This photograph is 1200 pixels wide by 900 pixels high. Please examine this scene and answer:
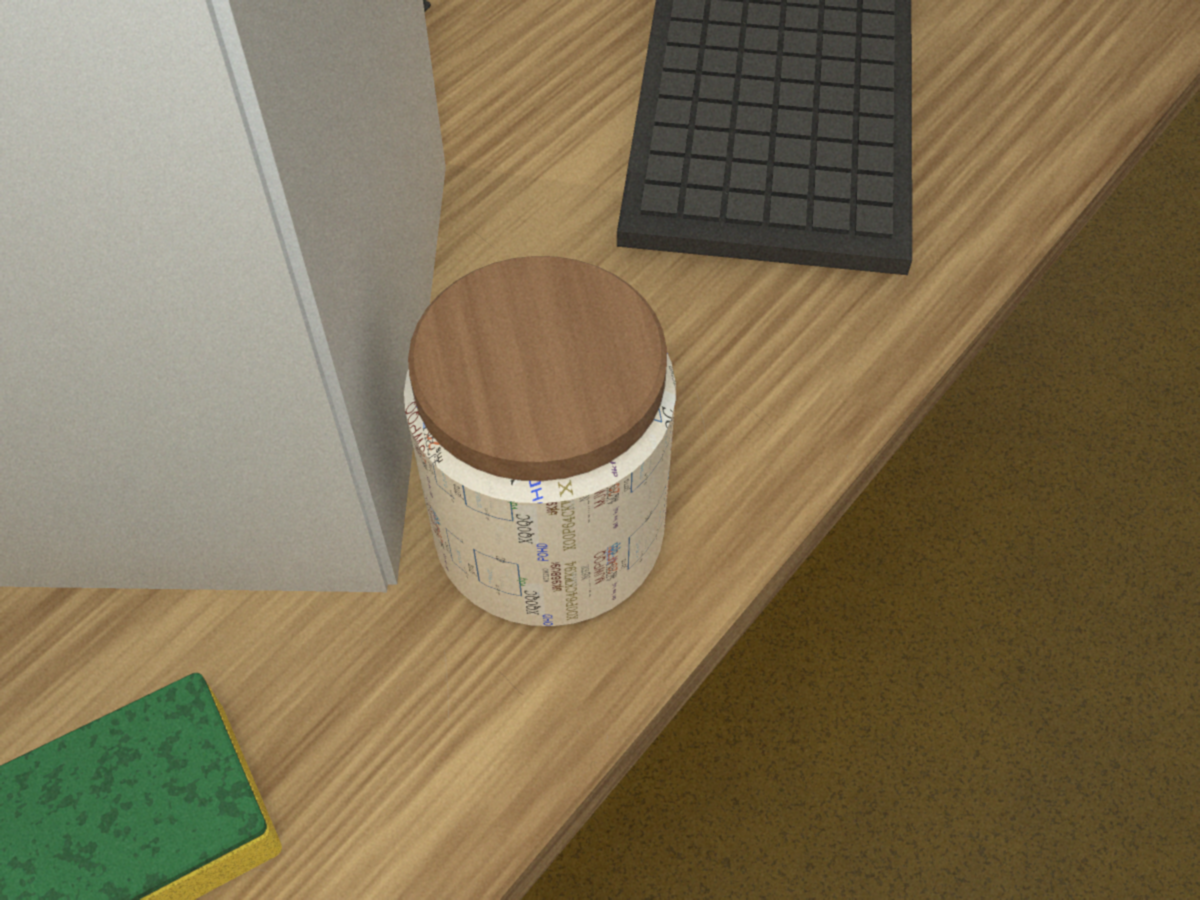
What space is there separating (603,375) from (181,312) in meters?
0.126

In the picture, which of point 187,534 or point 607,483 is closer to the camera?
point 607,483

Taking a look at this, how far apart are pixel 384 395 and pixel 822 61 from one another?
0.302 metres

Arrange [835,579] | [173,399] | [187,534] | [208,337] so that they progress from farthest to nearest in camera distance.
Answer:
[835,579], [187,534], [173,399], [208,337]

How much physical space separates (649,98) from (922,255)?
0.493 ft

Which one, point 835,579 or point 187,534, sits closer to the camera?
point 187,534

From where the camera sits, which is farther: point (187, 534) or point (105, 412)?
point (187, 534)

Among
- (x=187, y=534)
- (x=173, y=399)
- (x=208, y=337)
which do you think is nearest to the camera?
(x=208, y=337)

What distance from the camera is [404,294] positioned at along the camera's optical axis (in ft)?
1.606

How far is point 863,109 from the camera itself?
60.0 cm

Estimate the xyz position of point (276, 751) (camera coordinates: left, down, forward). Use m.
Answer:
(0.113, 0.106, 0.446)

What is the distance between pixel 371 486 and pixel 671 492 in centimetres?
13.0

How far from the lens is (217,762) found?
0.413 metres

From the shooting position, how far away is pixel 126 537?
0.448 m

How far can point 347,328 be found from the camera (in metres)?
0.385

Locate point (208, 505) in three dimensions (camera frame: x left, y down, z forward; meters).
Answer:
(0.132, 0.019, 0.428)

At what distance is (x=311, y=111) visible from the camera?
1.102 ft

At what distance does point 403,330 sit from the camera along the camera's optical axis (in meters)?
0.488

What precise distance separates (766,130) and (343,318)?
28.5 centimetres

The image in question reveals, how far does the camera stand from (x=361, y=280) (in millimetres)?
406

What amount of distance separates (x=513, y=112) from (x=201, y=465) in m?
0.288

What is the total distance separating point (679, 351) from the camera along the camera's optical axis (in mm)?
543

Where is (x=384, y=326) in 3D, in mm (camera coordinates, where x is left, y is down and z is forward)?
(76, -43, 448)
